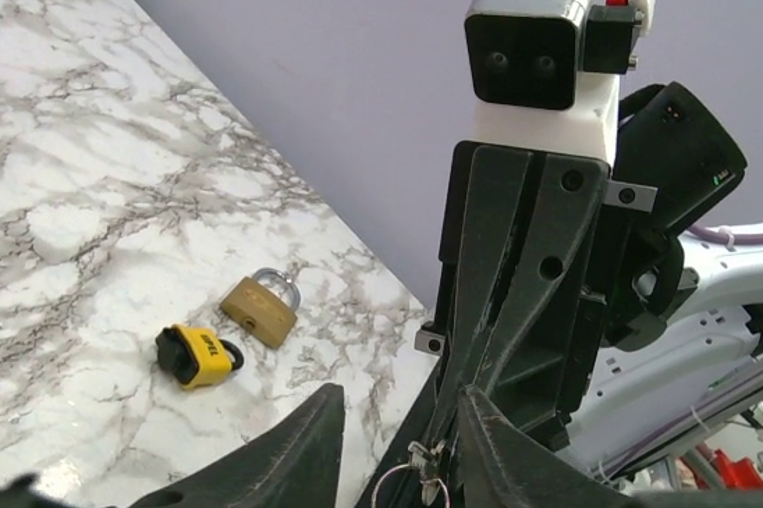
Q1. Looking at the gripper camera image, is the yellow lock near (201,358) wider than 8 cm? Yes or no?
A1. no

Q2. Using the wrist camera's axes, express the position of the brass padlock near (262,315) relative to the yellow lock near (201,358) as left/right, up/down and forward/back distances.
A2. right: 1.7 cm, up: 3.5 cm, forward: 10.1 cm

